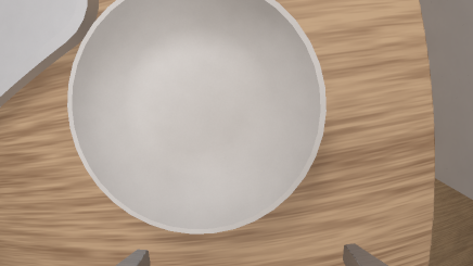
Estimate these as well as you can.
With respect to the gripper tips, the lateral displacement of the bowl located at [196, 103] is 1.1 inches left.
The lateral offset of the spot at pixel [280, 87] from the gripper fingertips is 0.8 inches right.
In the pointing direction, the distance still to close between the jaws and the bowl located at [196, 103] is 2.4 inches.
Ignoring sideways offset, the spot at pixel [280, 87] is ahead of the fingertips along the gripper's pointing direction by 2.1 inches.
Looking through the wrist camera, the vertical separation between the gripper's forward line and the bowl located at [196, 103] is 2.5 inches up.
